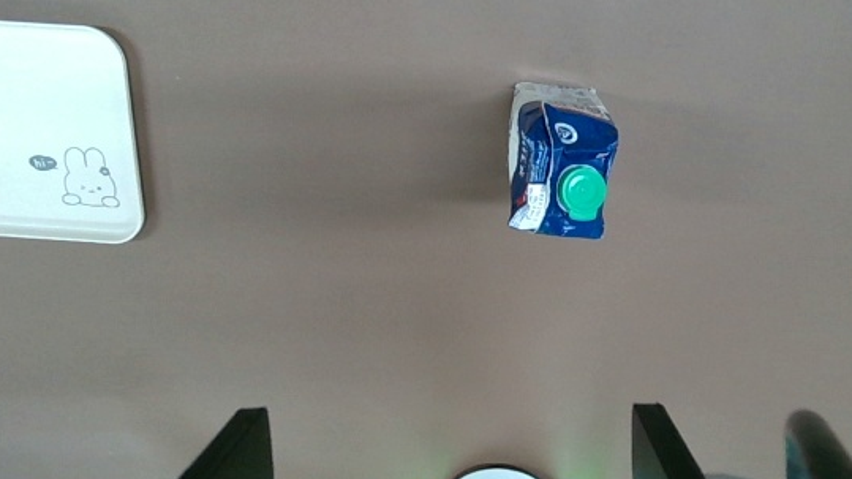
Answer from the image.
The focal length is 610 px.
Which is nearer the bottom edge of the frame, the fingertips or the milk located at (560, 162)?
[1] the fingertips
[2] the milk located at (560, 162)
[1] the fingertips
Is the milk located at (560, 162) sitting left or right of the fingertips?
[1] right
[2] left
[1] right
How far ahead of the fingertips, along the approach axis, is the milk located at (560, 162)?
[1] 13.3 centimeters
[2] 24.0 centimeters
[2] 24.0 centimeters
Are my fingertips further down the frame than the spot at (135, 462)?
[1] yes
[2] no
[2] no
